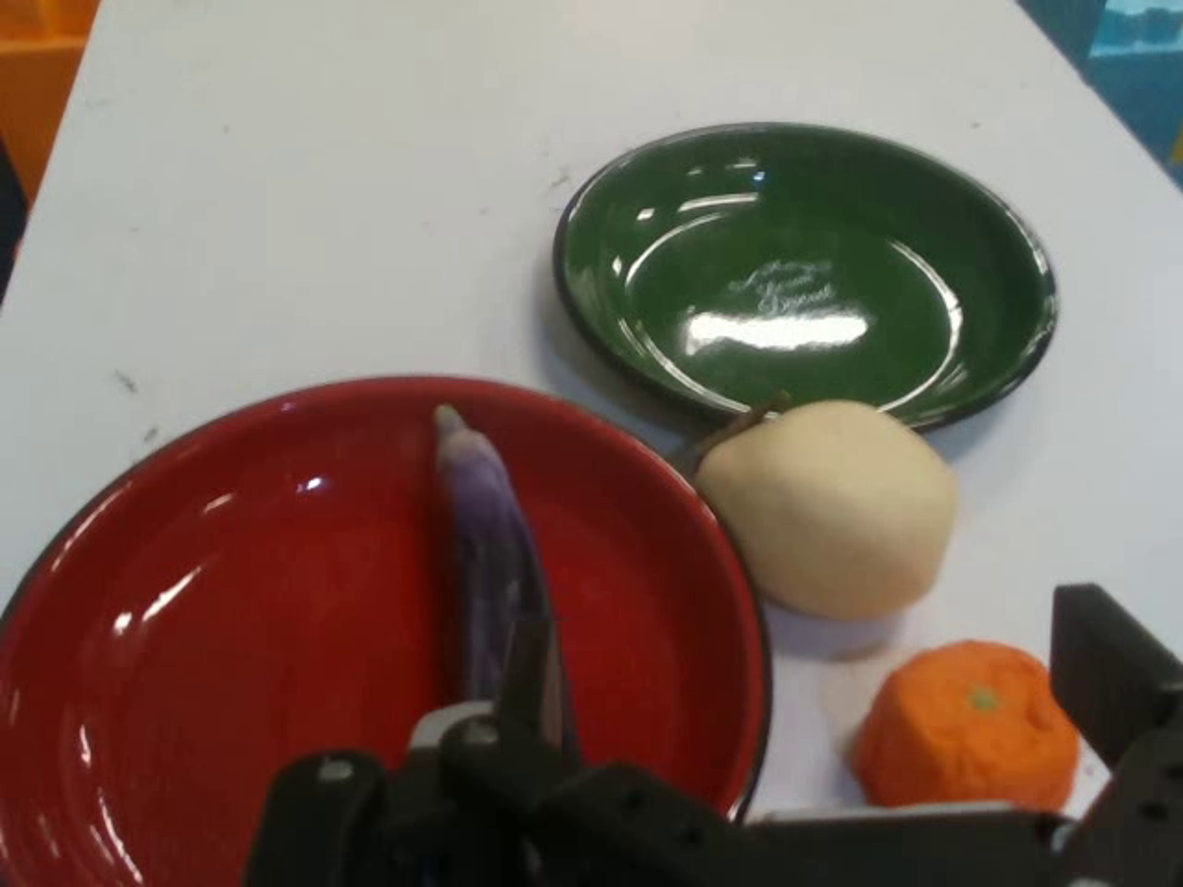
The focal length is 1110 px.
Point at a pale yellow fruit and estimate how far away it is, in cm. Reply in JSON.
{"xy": [836, 499], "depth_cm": 37.1}
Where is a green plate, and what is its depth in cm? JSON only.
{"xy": [745, 263], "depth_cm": 54.6}
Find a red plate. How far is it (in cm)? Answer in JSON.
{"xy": [241, 614], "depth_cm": 39.9}
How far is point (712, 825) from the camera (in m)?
0.105
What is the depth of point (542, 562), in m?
0.417
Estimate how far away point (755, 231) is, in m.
0.562
